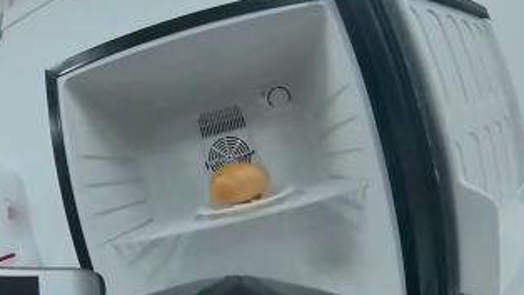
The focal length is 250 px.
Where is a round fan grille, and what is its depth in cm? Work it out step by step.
Position in the image: (229, 155)
Edges: (208, 156), (247, 146)
Apparent span = sqrt((247 - 208)^2 + (156 - 146)^2) = 40 px
Actual span ≈ 7.6 cm
Distance from the camera = focal length * actual span / apparent span = 250 * 7.6 / 40 = 47.5 cm
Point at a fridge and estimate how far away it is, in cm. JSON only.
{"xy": [152, 99], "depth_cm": 43.2}
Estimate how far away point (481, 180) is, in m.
0.269
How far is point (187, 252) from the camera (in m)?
0.475
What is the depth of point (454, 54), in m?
0.283
